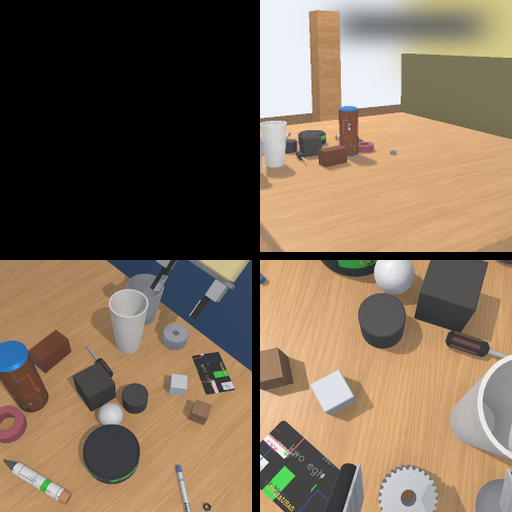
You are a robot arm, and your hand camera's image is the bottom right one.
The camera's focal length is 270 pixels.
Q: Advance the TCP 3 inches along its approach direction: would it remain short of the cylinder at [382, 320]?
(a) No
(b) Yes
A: b
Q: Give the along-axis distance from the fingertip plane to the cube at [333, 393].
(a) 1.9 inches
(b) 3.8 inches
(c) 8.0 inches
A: b
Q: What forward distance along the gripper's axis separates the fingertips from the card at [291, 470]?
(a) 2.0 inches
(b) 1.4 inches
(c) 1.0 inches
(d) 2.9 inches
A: d
